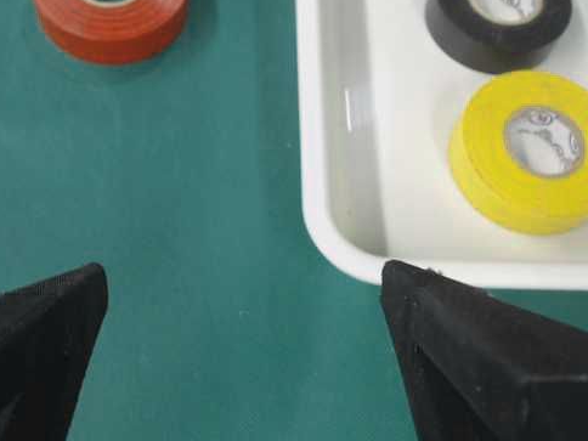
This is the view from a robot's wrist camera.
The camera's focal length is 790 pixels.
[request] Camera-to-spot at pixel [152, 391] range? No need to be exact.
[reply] 300 mm.
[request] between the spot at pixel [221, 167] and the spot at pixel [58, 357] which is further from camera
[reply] The spot at pixel [221, 167].
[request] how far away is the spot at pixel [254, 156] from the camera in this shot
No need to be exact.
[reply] 354 mm.
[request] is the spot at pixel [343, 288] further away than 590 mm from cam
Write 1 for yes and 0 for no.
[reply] 0
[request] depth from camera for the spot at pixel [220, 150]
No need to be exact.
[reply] 353 mm.
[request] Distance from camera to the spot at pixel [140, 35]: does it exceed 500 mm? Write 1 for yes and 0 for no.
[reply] 0
